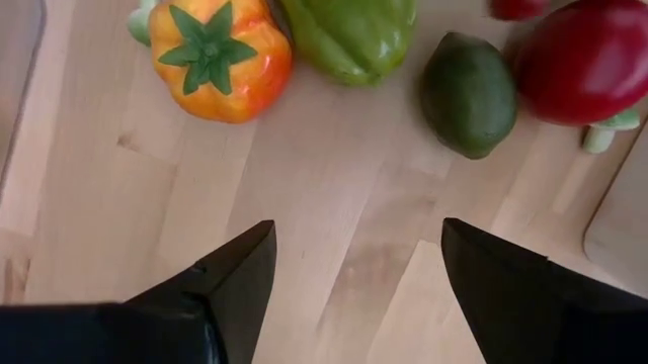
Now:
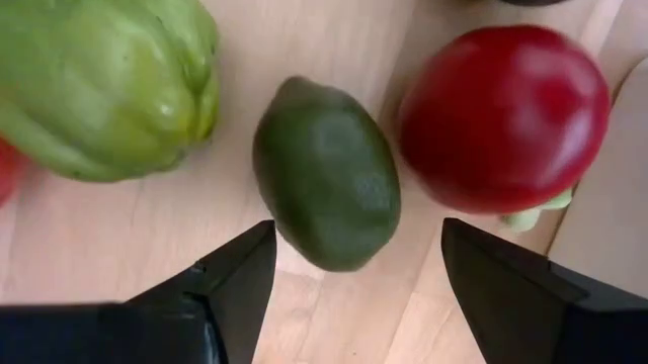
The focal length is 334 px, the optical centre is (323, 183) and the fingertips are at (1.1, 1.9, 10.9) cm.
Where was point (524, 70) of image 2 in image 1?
[613, 22]
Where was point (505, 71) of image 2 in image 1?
[599, 23]
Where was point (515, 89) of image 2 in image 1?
[605, 34]
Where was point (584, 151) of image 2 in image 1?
[645, 81]
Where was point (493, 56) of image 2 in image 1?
[591, 14]
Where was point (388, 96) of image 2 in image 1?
[507, 48]
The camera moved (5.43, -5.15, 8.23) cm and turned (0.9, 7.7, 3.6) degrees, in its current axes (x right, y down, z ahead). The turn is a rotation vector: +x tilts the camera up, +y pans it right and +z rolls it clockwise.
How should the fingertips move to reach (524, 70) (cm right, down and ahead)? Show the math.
Match in image 1: (613, 22)
Lens distortion: small
Without the rotation = (613, 22) rotated by (-0.9, -7.7, -3.6) degrees = (531, 29)
Parallax in y = 29 − 70 = -41 px
Pixels from centre = 29 − 183 = -154 px
Depth = (focal length × move down − pixels from centre × move ahead) / parallax = (334 × (-5.15) − (-154) × 8.23) / (-41) = (-1720.1 − (-1267.42)) / (-41) = -452.68 / (-41) = 11.0 cm
Right of the camera = (x − centre x) × depth / focal length = (524 − 323) × 11.0 / 334 = 6.6 cm
Down from the camera = (y − centre y) × depth / focal length = (70 − 183) × 11.0 / 334 = -3.7 cm
From the fingertips = (right, down, depth) − fingertips = (6.6, -3.7, 11.0) − (1.1, 1.9, 10.9) = (5.5, -5.6, 0.1) cm
Between the fingers? no
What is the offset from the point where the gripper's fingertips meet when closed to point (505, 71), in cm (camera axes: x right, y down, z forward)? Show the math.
Match in image 1: (599, 23)
Lens distortion: small
Without the rotation = (599, 23) rotated by (-0.9, -7.7, -3.6) degrees = (520, 29)
Parallax in y = 29 − 71 = -42 px
Pixels from centre = 29 − 183 = -154 px
Depth = (focal length × move down − pixels from centre × move ahead) / parallax = (334 × (-5.15) − (-154) × 8.23) / (-42) = (-1720.1 − (-1267.42)) / (-42) = -452.68 / (-42) = 10.8 cm
Right of the camera = (x − centre x) × depth / focal length = (505 − 323) × 10.8 / 334 = 5.9 cm
Down from the camera = (y − centre y) × depth / focal length = (71 − 183) × 10.8 / 334 = -3.6 cm
From the fingertips = (right, down, depth) − fingertips = (5.9, -3.6, 10.8) − (1.1, 1.9, 10.9) = (4.8, -5.5, -0.1) cm
Between the fingers? no
